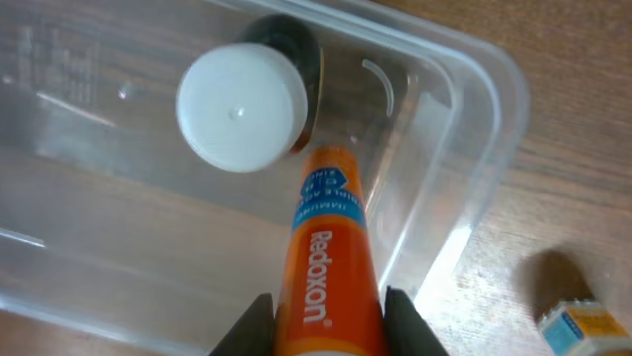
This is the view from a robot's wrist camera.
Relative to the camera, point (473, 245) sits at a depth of 22.2 centimetres.
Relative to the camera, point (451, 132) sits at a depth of 19.9 centimetres.
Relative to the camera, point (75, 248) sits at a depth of 24.5 centimetres.
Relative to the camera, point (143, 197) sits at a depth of 22.8 centimetres.
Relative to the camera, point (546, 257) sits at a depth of 22.2 centimetres.
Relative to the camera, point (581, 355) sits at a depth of 20.2 centimetres.
